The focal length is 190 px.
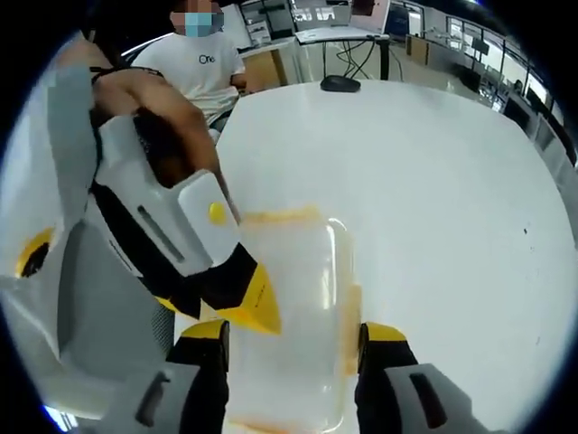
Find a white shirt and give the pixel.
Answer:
(203, 63)

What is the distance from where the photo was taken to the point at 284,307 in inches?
7.47

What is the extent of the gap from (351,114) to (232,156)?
24.5cm

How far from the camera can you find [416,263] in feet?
0.581

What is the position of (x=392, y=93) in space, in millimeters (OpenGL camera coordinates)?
(258, 345, -335)

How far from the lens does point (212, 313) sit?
19.7cm

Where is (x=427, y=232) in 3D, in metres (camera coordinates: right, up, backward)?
(0.167, -0.003, -0.188)

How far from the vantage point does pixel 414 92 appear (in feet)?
1.084

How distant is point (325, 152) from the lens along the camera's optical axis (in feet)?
0.898

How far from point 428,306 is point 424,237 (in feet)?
0.270

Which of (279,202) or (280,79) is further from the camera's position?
(280,79)

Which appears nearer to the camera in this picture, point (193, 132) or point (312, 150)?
point (193, 132)

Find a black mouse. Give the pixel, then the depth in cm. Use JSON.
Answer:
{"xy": [339, 83], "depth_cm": 34.7}

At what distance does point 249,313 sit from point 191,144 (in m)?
0.077

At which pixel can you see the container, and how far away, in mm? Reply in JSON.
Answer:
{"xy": [298, 289], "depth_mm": 196}

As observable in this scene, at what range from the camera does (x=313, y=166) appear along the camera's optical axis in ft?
0.867

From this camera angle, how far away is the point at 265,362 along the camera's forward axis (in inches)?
6.55

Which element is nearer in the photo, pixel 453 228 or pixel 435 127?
pixel 453 228

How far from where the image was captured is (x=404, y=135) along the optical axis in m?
0.263

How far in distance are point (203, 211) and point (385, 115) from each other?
15.52 inches
